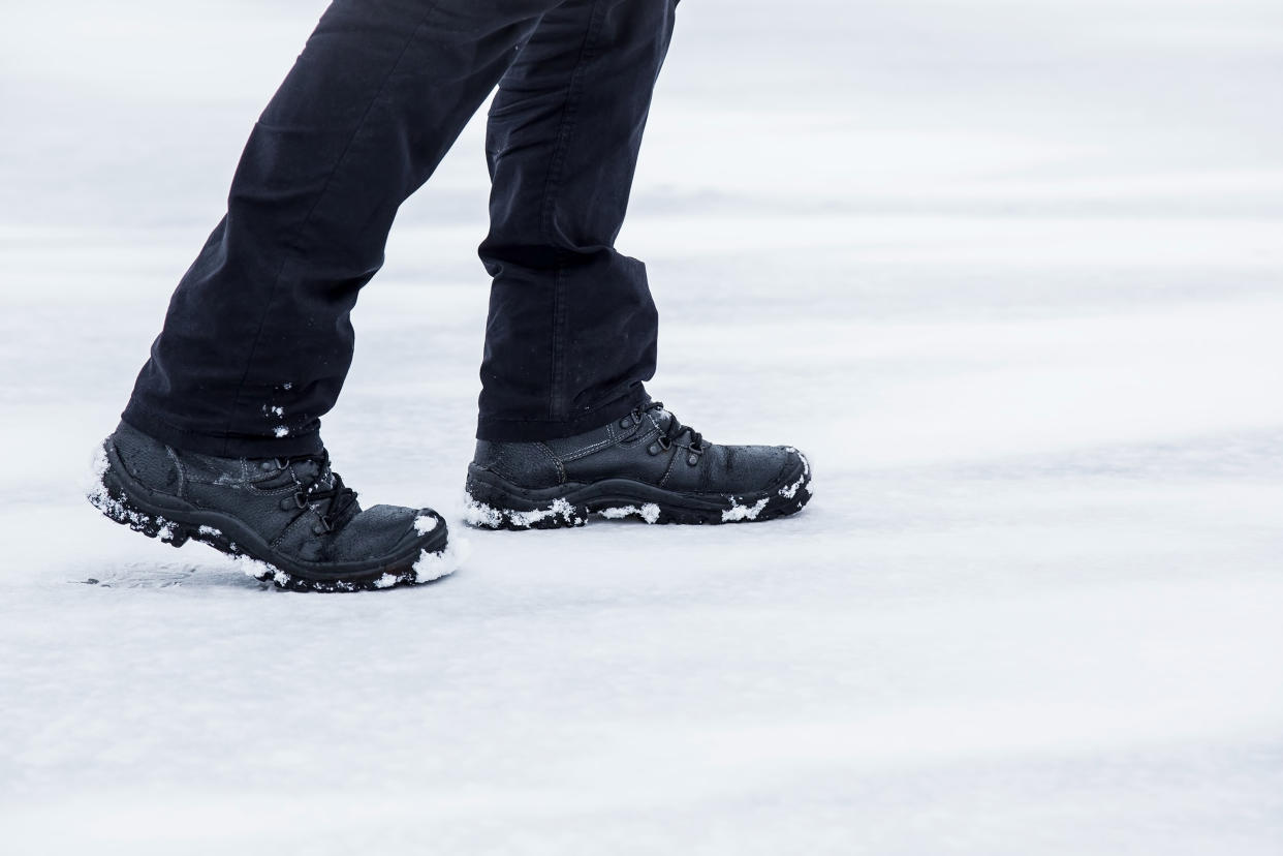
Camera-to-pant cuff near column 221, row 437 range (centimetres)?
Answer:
228 cm
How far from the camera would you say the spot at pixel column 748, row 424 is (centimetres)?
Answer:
291 cm
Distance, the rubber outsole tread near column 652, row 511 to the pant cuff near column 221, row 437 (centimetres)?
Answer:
46 cm
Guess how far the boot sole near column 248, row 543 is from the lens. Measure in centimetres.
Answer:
230 cm
